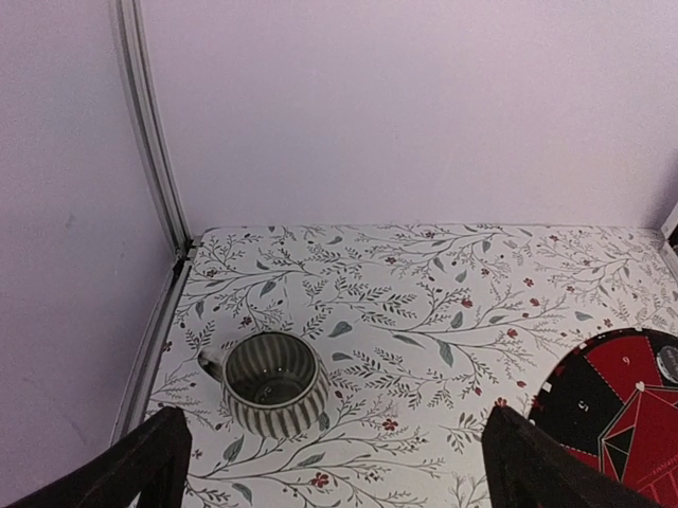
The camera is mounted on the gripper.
**Along the approach axis only, how far from the fingertips to the ribbed cup at (272, 383) (inches)?**
About 7.7 inches along the axis.

**Should you shift left or right to be lined up with the ribbed cup at (272, 383)?**
Left, that's it.

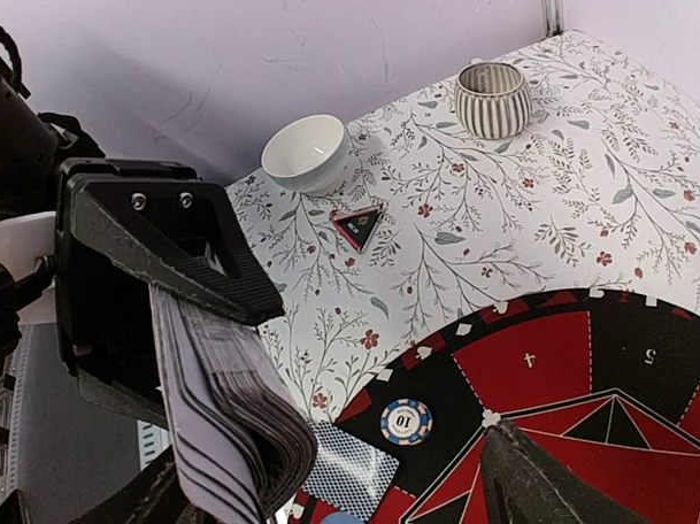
**Should you shift left or right to be lined up with the deck?**
Left, that's it.

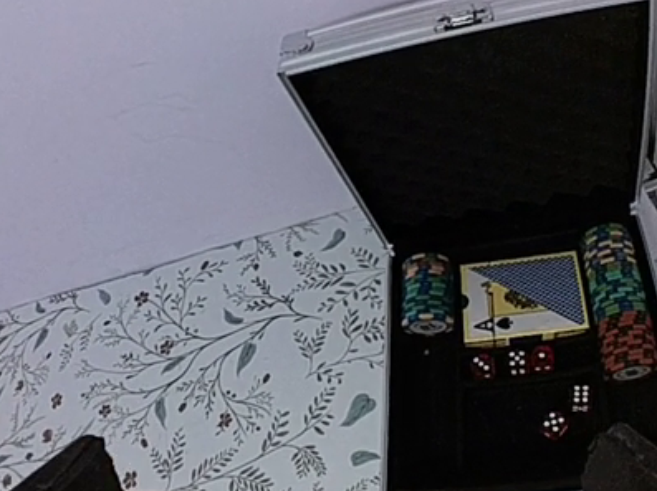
**Should you shift left or right to be lined up with the open case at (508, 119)?**
Right, that's it.

